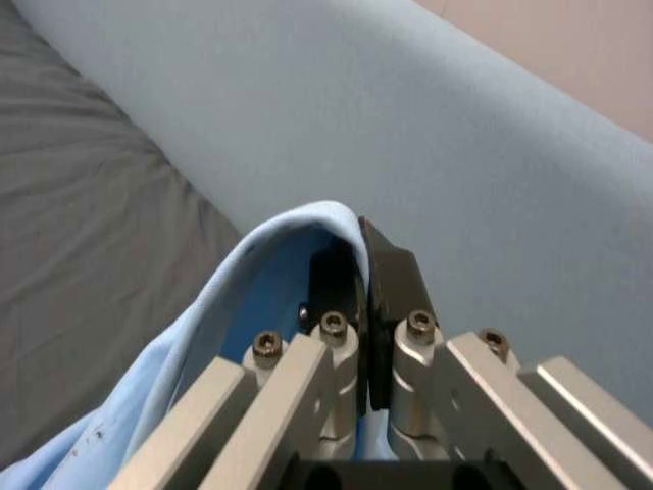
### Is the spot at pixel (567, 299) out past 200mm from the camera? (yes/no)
yes

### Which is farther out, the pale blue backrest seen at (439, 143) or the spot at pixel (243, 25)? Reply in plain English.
That's the spot at pixel (243, 25).

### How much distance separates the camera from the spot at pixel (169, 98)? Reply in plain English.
Roughly 655mm.

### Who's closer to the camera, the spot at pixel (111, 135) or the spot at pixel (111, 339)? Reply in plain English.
The spot at pixel (111, 339) sits closer.

